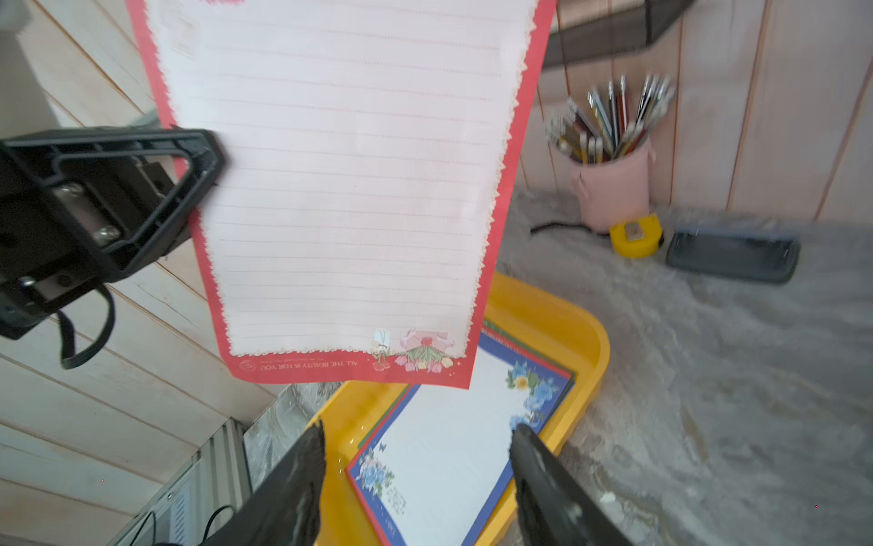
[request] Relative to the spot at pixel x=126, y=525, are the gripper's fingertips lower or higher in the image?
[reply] The gripper's fingertips are higher in the image.
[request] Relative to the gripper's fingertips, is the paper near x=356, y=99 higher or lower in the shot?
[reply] The paper near x=356, y=99 is higher in the shot.
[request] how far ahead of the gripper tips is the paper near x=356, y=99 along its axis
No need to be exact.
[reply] Estimated 9 centimeters.
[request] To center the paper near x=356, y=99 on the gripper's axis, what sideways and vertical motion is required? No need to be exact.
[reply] Shift 3 centimeters left and 9 centimeters up.
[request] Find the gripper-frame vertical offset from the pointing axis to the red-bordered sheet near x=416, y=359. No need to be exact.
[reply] Shift 5 centimeters down.
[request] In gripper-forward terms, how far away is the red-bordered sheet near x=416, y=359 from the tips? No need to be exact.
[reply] The red-bordered sheet near x=416, y=359 is 9 centimeters ahead.
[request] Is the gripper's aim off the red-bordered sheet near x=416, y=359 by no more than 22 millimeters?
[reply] No
